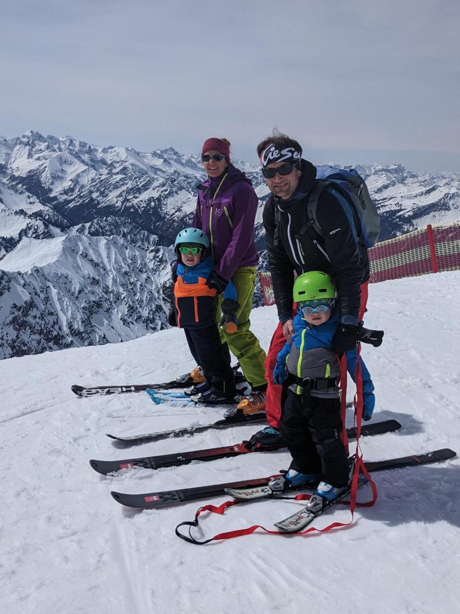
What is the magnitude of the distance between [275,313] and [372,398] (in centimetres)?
585

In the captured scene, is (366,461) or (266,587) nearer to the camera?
(266,587)

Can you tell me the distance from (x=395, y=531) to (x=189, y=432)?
2170 mm

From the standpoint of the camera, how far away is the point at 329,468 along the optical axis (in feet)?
11.7

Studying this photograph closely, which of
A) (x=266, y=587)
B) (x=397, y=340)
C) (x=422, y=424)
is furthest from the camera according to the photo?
(x=397, y=340)

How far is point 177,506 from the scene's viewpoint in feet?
11.6

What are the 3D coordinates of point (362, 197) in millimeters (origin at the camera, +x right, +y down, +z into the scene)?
(1005, -831, 3692)

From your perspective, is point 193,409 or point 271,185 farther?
point 193,409

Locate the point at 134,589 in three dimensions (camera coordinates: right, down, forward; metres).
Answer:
(-0.50, 1.48, 2.72)

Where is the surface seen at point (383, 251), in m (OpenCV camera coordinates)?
(5.54, -2.01, 17.75)

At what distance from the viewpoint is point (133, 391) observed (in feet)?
19.7

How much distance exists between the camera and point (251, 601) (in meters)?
2.62

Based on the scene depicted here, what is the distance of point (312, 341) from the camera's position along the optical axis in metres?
3.48

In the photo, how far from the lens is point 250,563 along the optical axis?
2.91 metres

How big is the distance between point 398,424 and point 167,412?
235 centimetres

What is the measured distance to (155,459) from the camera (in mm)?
4183

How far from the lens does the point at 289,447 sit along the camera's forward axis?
3.75m

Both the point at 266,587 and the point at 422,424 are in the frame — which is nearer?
the point at 266,587

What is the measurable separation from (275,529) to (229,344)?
82.4 inches

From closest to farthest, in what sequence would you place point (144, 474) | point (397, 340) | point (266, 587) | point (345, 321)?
point (266, 587) → point (345, 321) → point (144, 474) → point (397, 340)

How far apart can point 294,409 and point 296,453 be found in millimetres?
404

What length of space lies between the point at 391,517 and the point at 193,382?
3.28 metres

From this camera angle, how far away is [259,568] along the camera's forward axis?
113 inches
